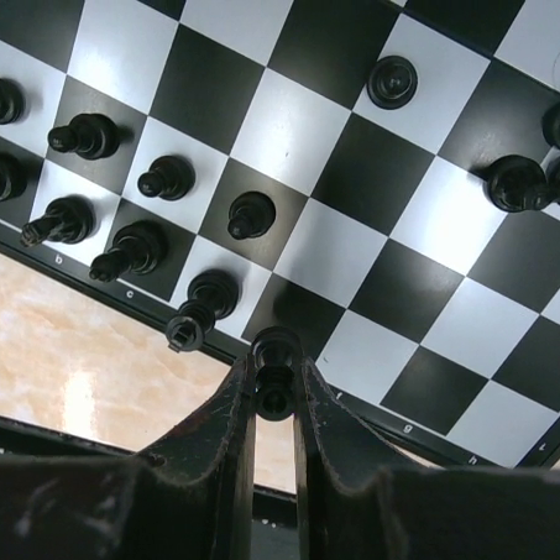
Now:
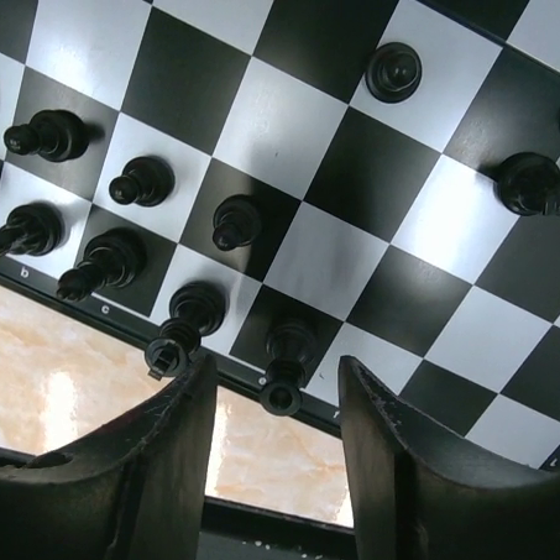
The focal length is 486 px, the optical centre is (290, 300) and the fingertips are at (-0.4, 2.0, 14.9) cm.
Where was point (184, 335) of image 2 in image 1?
[201, 315]
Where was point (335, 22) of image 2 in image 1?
[340, 38]
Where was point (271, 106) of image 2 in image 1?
[282, 112]
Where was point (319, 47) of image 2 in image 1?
[326, 60]
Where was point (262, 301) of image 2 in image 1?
[272, 288]
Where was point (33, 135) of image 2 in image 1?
[73, 135]
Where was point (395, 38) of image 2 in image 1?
[393, 52]
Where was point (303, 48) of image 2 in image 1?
[311, 61]
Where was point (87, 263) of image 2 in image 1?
[116, 249]
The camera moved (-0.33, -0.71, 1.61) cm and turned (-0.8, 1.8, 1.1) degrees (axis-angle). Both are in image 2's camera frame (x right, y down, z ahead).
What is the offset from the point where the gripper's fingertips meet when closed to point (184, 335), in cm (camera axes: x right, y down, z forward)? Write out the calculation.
Same point in image 1: (201, 315)
Lens distortion: small
Corrected for the turn = (201, 315) rotated by (0.8, -1.8, -1.1) degrees = (185, 310)
Disparity in y = 310 - 335 = -25 px
Pixels from centre = 310 - 300 = 10 px
Depth = (focal length * move down - pixels from centre * move ahead) / disparity = (486 * (-0.71) - 10 * 1.61) / (-25) = (-345.06 - 16.1) / (-25) = -361.16 / (-25) = 14.4 cm
Right of the camera = (x - centre x) * depth / focal length = (184 - 290) * 14.4 / 486 = -3.1 cm
Down from the camera = (y - centre y) * depth / focal length = (335 - 300) * 14.4 / 486 = 1.0 cm
Offset = (right, down, depth) - fingertips = (-3.1, 1.0, 14.4) - (-0.4, 2.0, 14.9) = (-2.7, -1.0, -0.5) cm
Between the fingers? maybe
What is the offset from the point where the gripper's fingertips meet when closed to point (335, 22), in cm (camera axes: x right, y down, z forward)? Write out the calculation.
Same point in image 1: (340, 38)
Lens distortion: small
Corrected for the turn = (340, 38) rotated by (0.8, -1.8, -1.1) degrees = (320, 29)
Disparity in x = 320 - 335 = -15 px
Pixels from centre = 320 - 290 = 30 px
Depth = (focal length * move right - pixels from centre * move ahead) / disparity = (486 * (-0.33) - 30 * 1.61) / (-15) = (-160.38 - 48.3) / (-15) = -208.68 / (-15) = 13.9 cm
Right of the camera = (x - centre x) * depth / focal length = (335 - 290) * 13.9 / 486 = 1.3 cm
Down from the camera = (y - centre y) * depth / focal length = (22 - 300) * 13.9 / 486 = -8.0 cm
Offset = (right, down, depth) - fingertips = (1.3, -8.0, 13.9) - (-0.4, 2.0, 14.9) = (1.7, -10.0, -1.0) cm
Between the fingers? no
